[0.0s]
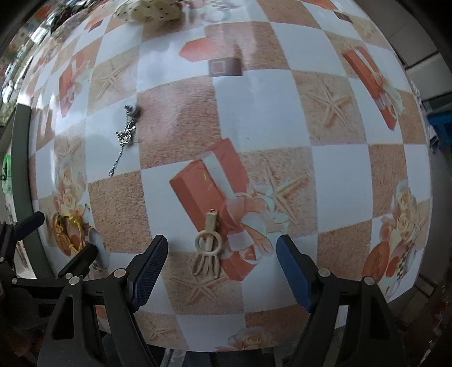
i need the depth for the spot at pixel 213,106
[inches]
About 4.5 inches.
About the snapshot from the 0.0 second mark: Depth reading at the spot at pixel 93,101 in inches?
About 4.7 inches.
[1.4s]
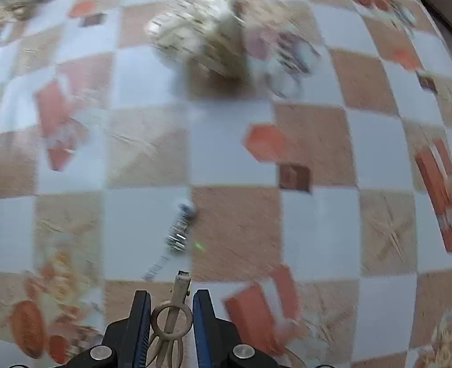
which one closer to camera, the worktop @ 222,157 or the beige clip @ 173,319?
The beige clip.
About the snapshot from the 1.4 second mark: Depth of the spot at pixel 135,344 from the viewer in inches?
About 2.9 inches.
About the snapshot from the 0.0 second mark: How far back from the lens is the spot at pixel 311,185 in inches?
About 4.5 inches.
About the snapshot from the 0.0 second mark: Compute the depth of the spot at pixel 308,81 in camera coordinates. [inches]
About 4.2 inches.
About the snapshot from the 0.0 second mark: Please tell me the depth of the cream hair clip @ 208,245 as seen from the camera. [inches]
About 4.8 inches.
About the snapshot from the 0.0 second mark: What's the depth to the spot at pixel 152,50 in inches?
About 4.4 inches.
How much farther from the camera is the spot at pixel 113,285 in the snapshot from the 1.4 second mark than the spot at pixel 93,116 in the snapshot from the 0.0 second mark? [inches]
2.2 inches.
